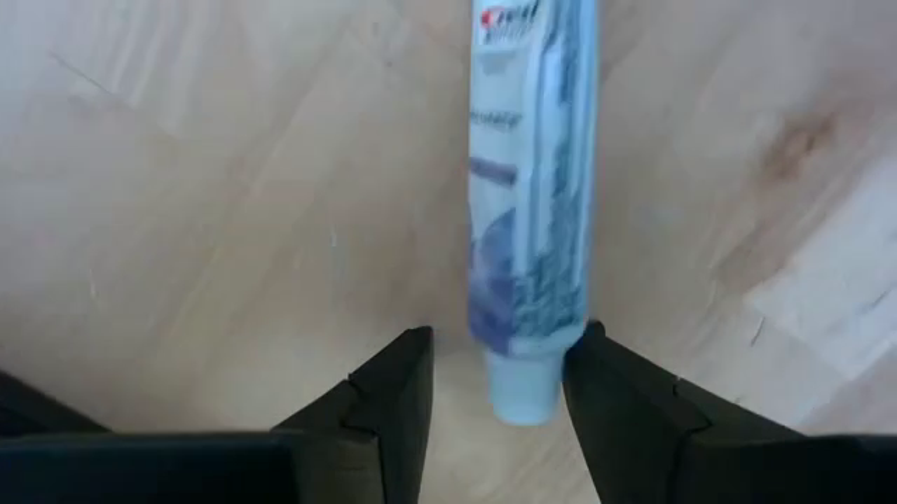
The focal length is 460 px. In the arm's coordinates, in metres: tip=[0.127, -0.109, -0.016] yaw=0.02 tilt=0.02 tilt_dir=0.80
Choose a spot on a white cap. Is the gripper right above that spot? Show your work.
White cap: pixel (524, 378)
Spot straight below the gripper: (494, 336)
Gap right in the picture ~ 0.003 m
Gap up in the picture ~ 0.004 m
Picture right, in the arm's axes = (cos(yaw), sin(yaw)) = (cos(0.02), sin(0.02)) = (1.000, 0.020)
Picture up, in the arm's axes = (-sin(yaw), cos(yaw)) = (-0.020, 1.000)
Move = gap right * picture right + gap up * picture up = 0.003 * (1.000, 0.020) + 0.004 * (-0.020, 1.000) = (0.003, 0.004) m
Goal = tip + move = (0.127, -0.109) + (0.003, 0.004) = (0.130, -0.105) m
Distance to move = sqrt(0.003**2 + 0.004**2) = 0.005 m
Lined up (within 0.02 m)? 0.005 < 0.02, so yes
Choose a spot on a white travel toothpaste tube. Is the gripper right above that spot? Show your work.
White travel toothpaste tube: pixel (534, 49)
Spot straight below the gripper: (494, 336)
Gap right in the picture ~ 0.002 m
Gap up in the picture ~ 0.061 m
Picture right, in the arm's axes = (cos(yaw), sin(yaw)) = (cos(0.02), sin(0.02)) = (1.000, 0.020)
Picture up, in the arm's axes = (-sin(yaw), cos(yaw)) = (-0.020, 1.000)
Move = gap right * picture right + gap up * picture up = 0.002 * (1.000, 0.020) + 0.061 * (-0.020, 1.000) = (0.001, 0.061) m
Goal = tip + move = (0.127, -0.109) + (0.001, 0.061) = (0.128, -0.048) m
Distance to move = sqrt(0.001**2 + 0.061**2) = 0.061 m
Lined up (within 0.02 m)? 0.061 >= 0.02, so no
